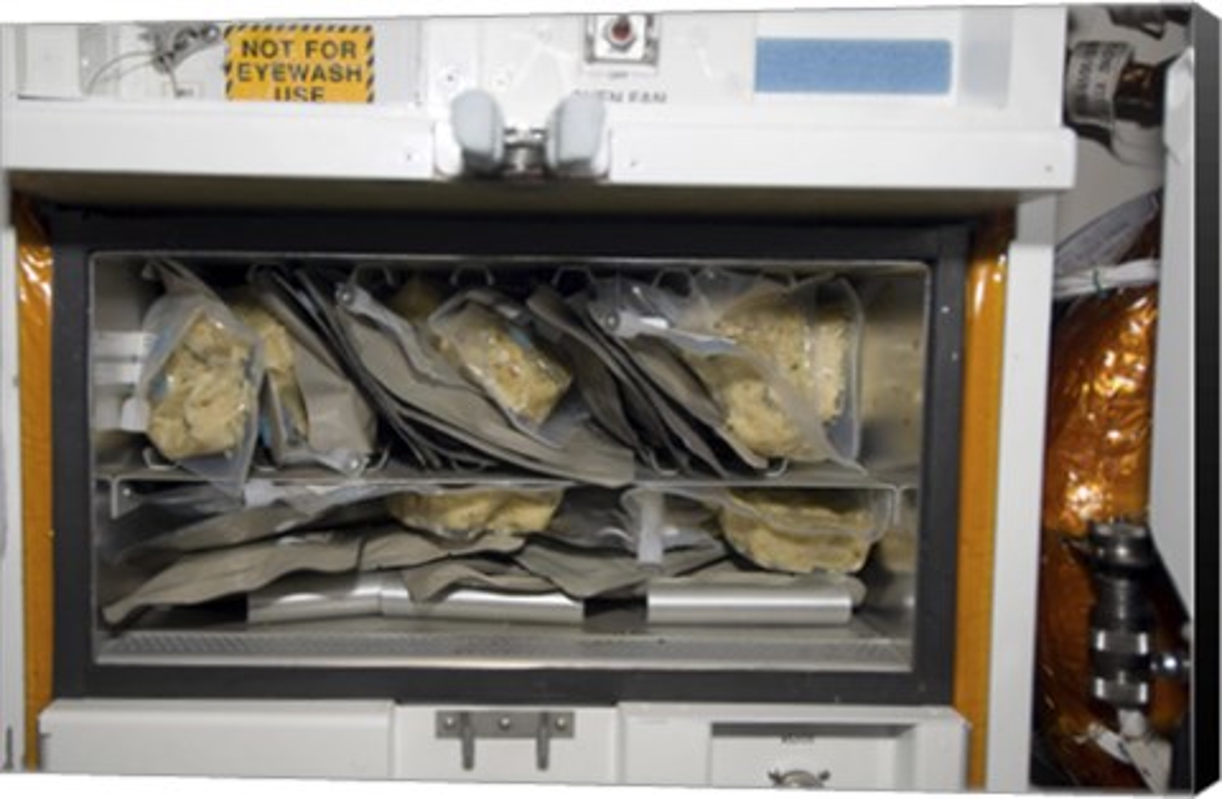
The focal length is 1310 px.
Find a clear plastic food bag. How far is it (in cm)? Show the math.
Location: (754, 357)
Edge pixels: (596, 283), (856, 405)
Size in the image = √((856 − 596)² + (405 − 283)²) = 287 px
True size ≈ 14.8 cm
Distance from the camera = focal length × true size / size in the image = 1310 × 14.8 / 287 = 67.6 cm
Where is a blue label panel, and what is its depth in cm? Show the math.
Location: (851, 64)
Edge pixels: (757, 64), (948, 67)
Size in the image = √((948 − 757)² + (67 − 64)²) = 191 px
True size ≈ 9.0 cm
Distance from the camera = focal length × true size / size in the image = 1310 × 9.0 / 191 = 61.7 cm
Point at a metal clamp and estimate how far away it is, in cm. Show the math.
Location: (505, 731)
Edge pixels: (439, 729), (571, 731)
Size in the image = √((571 − 439)² + (731 − 729)²) = 132 px
True size ≈ 6.4 cm
Distance from the camera = focal length × true size / size in the image = 1310 × 6.4 / 132 = 63.5 cm
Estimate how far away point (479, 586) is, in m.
0.693
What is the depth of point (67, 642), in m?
0.624
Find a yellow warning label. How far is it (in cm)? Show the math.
Location: (299, 62)
Edge pixels: (225, 62), (372, 64)
Size in the image = √((372 − 225)² + (64 − 62)²) = 147 px
True size ≈ 6.9 cm
Distance from the camera = focal length × true size / size in the image = 1310 × 6.9 / 147 = 61.5 cm
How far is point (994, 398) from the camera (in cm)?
62.3
